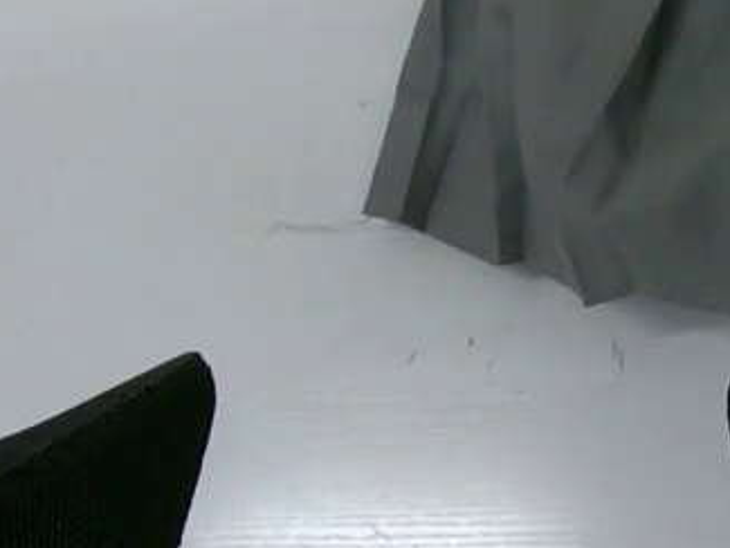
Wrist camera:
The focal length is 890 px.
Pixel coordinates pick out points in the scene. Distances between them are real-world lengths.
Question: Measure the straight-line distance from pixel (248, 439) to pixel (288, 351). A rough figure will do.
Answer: Best guess: 6 cm.

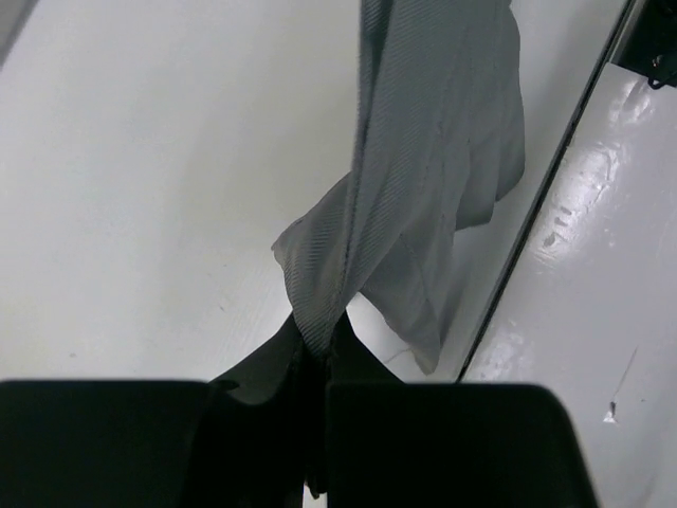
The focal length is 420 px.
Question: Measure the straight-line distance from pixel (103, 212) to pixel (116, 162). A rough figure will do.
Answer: Best guess: 7 cm.

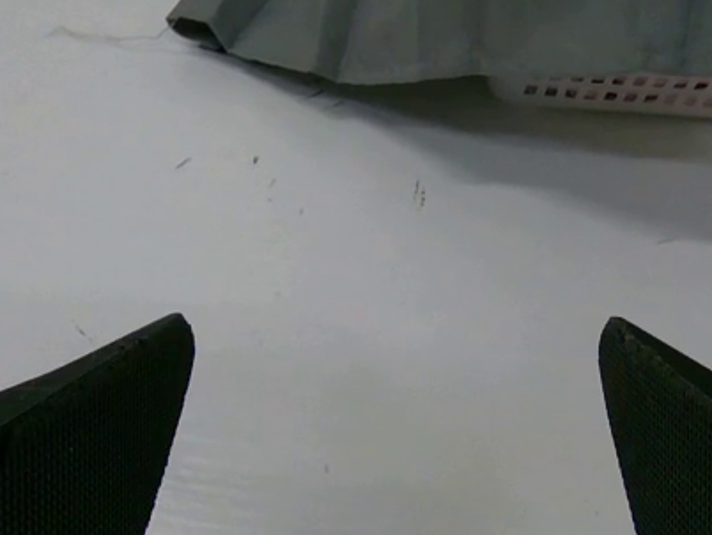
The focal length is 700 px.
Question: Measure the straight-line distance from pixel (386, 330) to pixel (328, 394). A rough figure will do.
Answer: Best guess: 4 cm.

